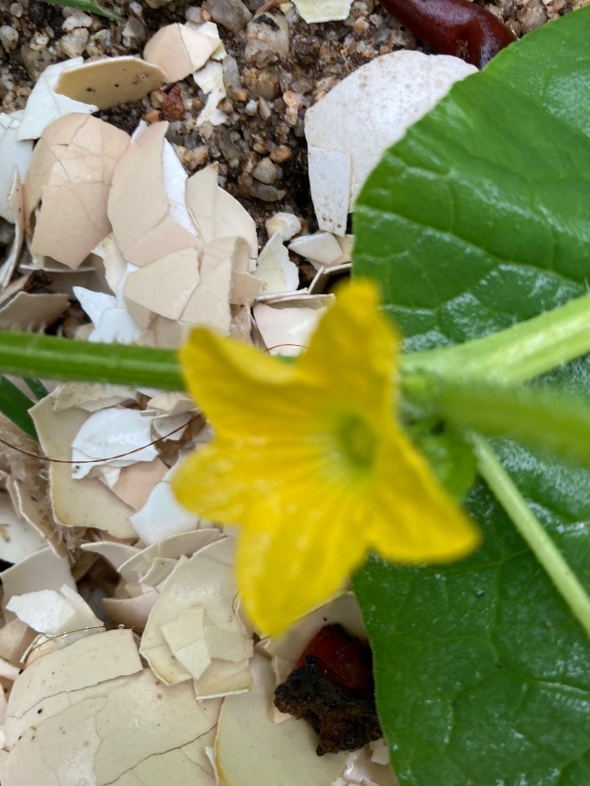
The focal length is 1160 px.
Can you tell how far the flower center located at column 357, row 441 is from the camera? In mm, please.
About 146 millimeters.

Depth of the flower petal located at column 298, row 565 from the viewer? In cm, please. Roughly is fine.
About 14 centimeters.

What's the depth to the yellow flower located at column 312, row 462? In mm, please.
About 146 millimeters.

